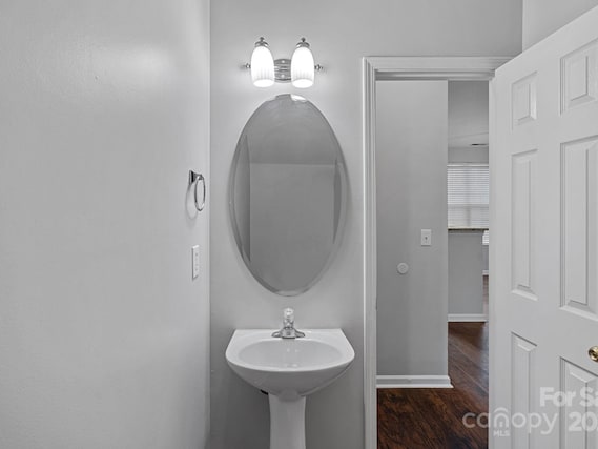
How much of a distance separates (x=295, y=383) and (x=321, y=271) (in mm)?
561

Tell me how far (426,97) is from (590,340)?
2170 mm

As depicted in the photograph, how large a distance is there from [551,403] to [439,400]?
146 centimetres

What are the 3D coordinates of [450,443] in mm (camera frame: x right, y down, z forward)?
(843, 1217, 2381)

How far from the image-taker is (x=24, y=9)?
0.56m

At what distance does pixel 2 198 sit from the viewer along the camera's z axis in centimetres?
53

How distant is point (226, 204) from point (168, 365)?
2.98 feet

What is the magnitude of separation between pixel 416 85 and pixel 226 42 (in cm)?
161

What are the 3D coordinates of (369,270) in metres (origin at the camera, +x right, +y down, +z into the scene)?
(0.33, 0.21, 1.99)

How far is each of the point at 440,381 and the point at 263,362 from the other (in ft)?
5.84

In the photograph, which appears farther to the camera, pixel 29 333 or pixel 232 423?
pixel 232 423

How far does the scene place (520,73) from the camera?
5.72ft

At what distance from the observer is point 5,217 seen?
21.0 inches

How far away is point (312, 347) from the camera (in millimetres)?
1913

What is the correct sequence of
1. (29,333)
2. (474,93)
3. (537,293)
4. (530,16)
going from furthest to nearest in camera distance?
(474,93)
(530,16)
(537,293)
(29,333)

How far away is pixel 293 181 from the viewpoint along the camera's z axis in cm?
207

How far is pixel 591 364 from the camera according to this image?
1.34 m

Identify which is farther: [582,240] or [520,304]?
[520,304]

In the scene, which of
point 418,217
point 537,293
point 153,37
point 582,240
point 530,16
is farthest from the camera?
point 418,217

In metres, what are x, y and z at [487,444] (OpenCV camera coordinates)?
(1.04, 1.22, 2.36)

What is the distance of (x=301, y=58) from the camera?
6.19 ft

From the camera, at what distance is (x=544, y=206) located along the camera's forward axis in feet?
5.18

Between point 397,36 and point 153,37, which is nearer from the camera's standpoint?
point 153,37
